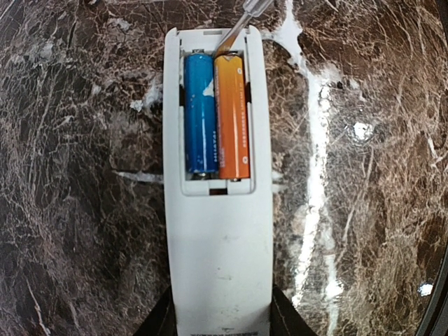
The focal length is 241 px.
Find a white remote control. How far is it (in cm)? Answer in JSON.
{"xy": [220, 260], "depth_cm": 7.4}
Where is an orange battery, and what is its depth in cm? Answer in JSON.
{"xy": [232, 116], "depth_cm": 7.6}
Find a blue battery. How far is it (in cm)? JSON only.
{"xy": [199, 113], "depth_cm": 7.6}
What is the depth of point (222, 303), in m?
0.074
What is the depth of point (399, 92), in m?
0.092
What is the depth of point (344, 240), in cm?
9.3
